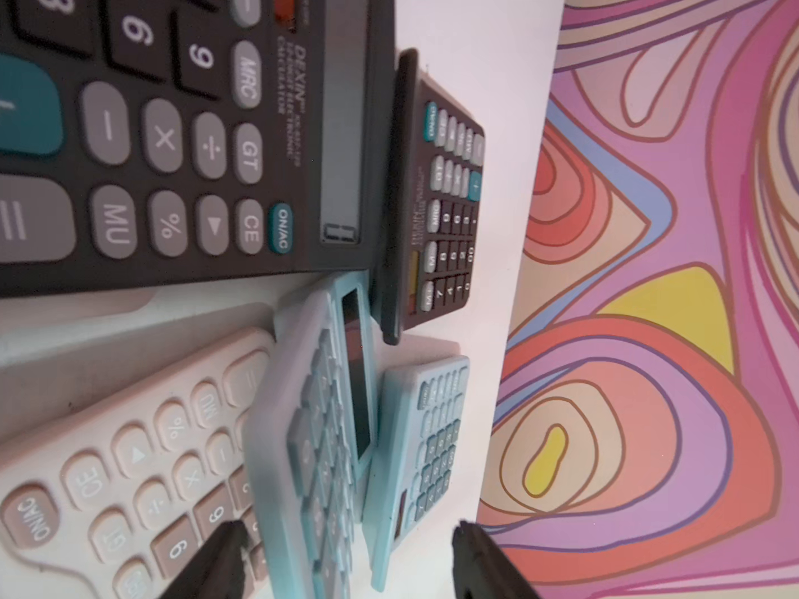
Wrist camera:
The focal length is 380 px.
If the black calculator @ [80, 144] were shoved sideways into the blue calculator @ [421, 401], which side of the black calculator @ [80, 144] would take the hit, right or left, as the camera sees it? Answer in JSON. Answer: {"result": "right"}
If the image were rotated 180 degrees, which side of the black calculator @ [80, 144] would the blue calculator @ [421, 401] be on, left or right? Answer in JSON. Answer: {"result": "left"}
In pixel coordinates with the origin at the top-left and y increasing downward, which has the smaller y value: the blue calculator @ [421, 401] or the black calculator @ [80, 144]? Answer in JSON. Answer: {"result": "the black calculator"}
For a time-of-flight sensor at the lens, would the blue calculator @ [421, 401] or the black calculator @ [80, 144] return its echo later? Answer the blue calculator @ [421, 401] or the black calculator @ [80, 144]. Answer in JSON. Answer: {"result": "the blue calculator"}
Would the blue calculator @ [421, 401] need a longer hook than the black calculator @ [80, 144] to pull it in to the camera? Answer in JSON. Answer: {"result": "yes"}
